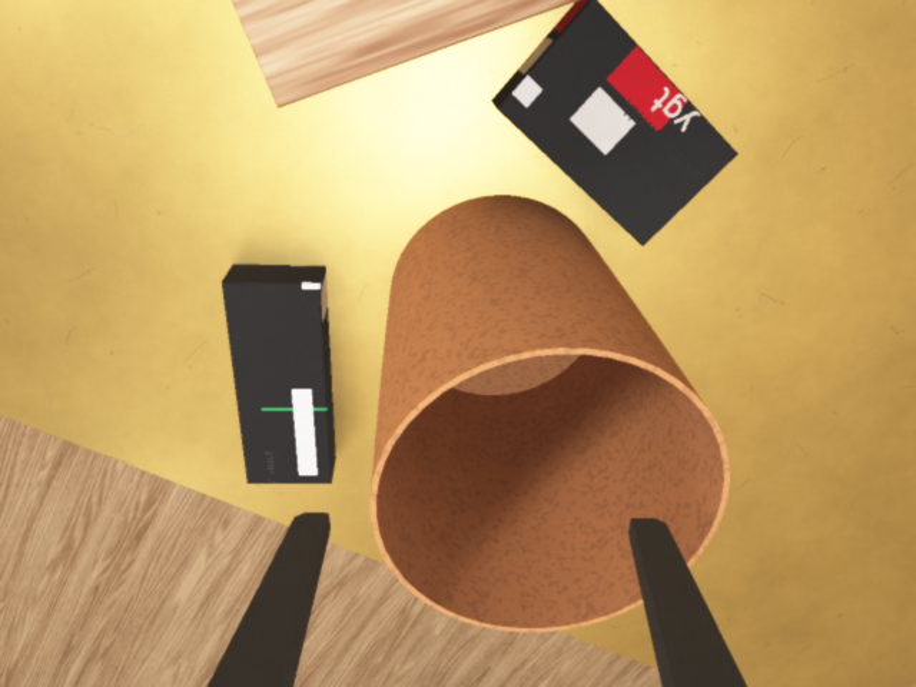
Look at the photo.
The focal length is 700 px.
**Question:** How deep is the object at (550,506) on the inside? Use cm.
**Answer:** 16.1

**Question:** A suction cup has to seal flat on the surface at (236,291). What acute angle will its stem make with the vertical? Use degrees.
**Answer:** 1

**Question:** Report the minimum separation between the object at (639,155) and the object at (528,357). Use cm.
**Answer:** 1.5

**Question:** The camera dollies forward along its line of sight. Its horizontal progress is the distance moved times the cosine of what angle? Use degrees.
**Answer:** 62

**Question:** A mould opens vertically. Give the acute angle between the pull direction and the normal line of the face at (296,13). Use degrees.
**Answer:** 0

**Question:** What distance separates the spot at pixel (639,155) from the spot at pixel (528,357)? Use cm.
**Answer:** 16.2

